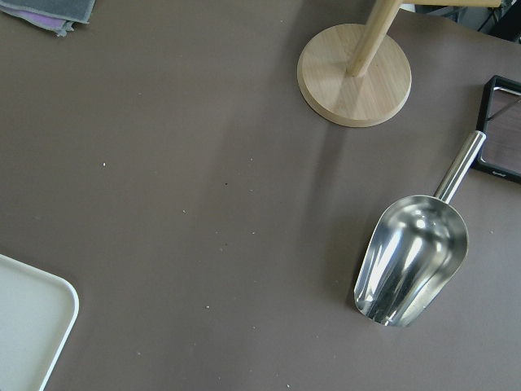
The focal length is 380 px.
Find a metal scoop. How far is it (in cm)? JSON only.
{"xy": [413, 261], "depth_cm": 41.4}
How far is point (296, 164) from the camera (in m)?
0.464
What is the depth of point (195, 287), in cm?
41.9
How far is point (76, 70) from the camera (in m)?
0.488
